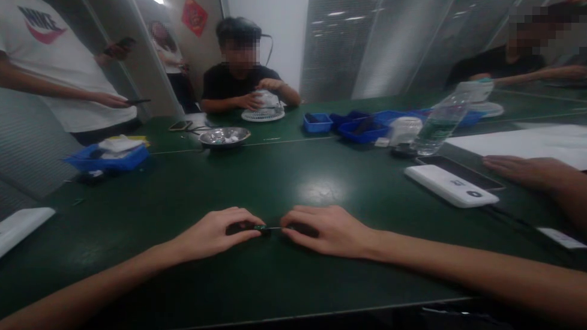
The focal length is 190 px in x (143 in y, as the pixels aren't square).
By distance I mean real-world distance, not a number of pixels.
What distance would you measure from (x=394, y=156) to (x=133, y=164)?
815mm

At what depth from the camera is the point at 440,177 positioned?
48.2cm

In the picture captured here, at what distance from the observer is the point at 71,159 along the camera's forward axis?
47.7 centimetres

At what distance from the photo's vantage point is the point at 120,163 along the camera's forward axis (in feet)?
1.636

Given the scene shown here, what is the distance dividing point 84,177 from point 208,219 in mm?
550

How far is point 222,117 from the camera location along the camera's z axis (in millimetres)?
970

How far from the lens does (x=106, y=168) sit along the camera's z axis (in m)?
0.487

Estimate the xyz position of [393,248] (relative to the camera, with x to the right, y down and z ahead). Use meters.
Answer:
(0.131, 0.149, 0.272)

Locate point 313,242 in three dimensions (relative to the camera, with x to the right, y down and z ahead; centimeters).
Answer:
(2.8, 15.2, 27.8)

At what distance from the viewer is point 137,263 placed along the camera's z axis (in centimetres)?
19.9

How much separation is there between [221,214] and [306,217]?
134 mm

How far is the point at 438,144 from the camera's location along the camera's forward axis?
24.73 inches

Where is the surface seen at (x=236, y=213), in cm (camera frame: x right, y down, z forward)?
(-9.5, 10.9, 29.4)

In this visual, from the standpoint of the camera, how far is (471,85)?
1.795 ft

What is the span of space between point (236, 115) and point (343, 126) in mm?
542

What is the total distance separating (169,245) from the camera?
0.747 feet
